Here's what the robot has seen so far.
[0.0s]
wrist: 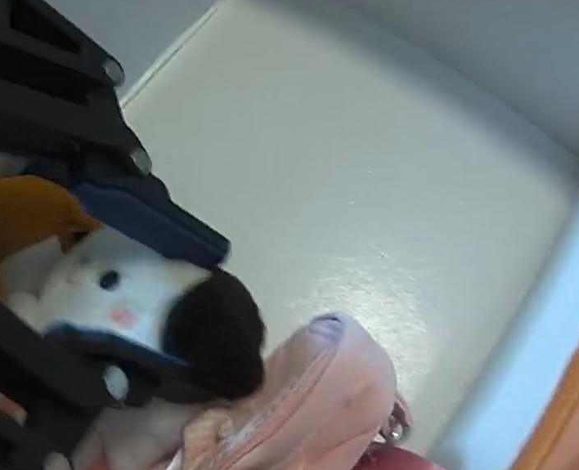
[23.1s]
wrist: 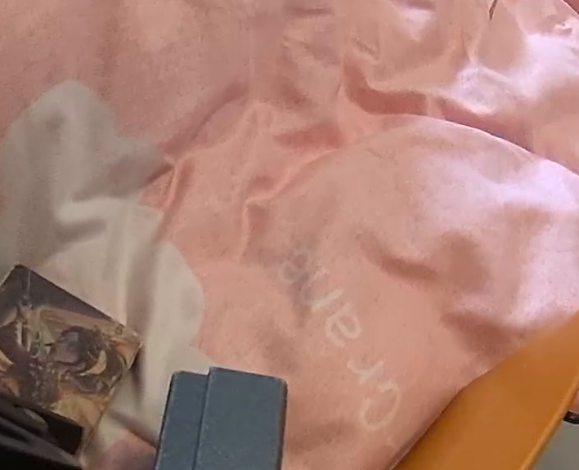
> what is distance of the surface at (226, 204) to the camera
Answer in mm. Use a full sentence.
From where the picture was taken, the surface at (226, 204) is about 258 mm away.
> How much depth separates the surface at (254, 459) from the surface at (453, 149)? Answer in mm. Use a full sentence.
From the viewpoint, the surface at (453, 149) is farther than the surface at (254, 459) by approximately 168 mm.
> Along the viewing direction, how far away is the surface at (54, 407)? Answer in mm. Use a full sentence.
The surface at (54, 407) has a depth from the camera of 187 mm.
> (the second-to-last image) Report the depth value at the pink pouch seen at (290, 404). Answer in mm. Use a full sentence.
The pink pouch seen at (290, 404) has a depth from the camera of 171 mm.
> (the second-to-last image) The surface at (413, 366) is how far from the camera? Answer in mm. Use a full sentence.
The range from the camera to the surface at (413, 366) is 252 mm.
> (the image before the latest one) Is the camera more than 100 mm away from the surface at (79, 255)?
yep
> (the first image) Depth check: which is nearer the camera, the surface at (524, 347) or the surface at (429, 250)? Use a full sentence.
Measured from the camera, the closer of the surface at (524, 347) and the surface at (429, 250) is the surface at (524, 347).
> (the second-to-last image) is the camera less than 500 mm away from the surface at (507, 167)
yep
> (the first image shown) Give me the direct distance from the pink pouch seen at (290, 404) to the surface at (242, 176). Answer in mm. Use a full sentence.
The Euclidean distance from the pink pouch seen at (290, 404) to the surface at (242, 176) measures 133 mm.
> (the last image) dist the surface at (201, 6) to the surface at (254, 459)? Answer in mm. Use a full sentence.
The segment joining the surface at (201, 6) and the surface at (254, 459) has a length of 183 mm.
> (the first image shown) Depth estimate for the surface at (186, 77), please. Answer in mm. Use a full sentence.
By my estimate, the surface at (186, 77) is 296 mm from the camera.
